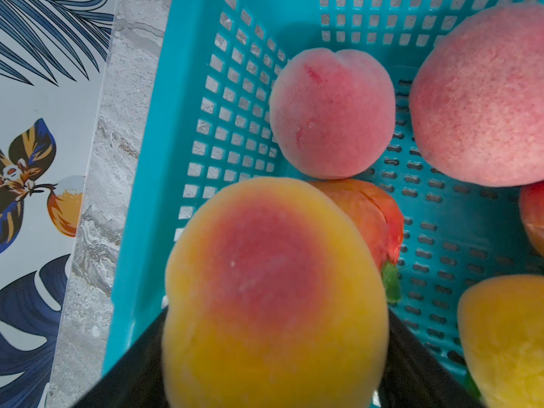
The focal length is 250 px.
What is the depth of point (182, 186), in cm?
12.5
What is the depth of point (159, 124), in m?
0.12
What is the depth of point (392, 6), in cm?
14.7
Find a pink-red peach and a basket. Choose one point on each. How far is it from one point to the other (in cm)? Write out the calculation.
Pink-red peach: pixel (333, 95), depth ≈ 12.4 cm
Basket: pixel (252, 11), depth ≈ 14.6 cm
Gap across the image ≈ 6.6 cm
Depth gap = 14.6 − 12.4 = 2.2 cm
Total distance = √(gap across the image² + depth gap²) = √(6.6² + 2.2²) = 7.0 cm
